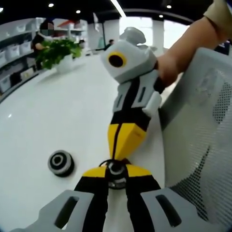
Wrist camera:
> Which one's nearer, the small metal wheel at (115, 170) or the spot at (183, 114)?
small metal wheel at (115, 170)
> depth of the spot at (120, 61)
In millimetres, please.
132
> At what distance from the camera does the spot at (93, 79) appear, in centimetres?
44.2
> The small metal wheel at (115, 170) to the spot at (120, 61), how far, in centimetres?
14.6
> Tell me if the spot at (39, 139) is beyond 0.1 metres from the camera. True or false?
true
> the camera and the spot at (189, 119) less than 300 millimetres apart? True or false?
true
